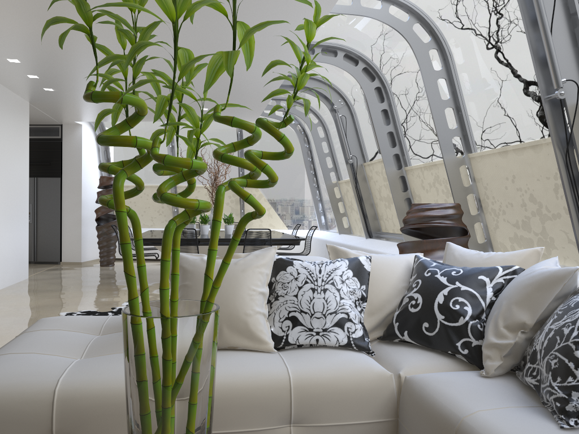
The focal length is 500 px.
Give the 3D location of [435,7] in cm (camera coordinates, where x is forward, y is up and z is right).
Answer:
(465, 194, 136)

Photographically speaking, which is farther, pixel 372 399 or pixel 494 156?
pixel 494 156

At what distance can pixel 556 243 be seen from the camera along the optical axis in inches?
161

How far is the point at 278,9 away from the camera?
4.35m

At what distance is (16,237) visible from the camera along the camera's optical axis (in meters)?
7.71

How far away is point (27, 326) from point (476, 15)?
5038mm

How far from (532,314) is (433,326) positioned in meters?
0.50

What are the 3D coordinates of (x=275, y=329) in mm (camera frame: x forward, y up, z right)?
(2452, -552, -70)

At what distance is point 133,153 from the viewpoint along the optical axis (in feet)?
37.2

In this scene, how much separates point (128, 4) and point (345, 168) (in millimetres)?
8342

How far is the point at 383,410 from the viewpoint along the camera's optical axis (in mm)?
2127

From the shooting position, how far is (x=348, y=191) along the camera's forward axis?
9.05 metres

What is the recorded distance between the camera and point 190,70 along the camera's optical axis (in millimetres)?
966

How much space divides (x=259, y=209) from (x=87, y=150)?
418 inches

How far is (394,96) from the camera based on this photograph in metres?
6.34

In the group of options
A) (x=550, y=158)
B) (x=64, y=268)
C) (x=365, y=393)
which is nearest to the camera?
(x=365, y=393)

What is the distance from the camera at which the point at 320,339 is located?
238 centimetres

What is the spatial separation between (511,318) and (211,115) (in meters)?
1.52

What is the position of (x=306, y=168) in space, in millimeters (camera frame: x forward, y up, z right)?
(10934, 1067, 364)

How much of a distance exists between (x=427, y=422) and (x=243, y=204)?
387 inches

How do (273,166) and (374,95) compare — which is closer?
(374,95)

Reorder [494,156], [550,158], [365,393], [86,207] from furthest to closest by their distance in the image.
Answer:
1. [86,207]
2. [494,156]
3. [550,158]
4. [365,393]

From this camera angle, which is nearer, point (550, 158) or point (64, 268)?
point (550, 158)
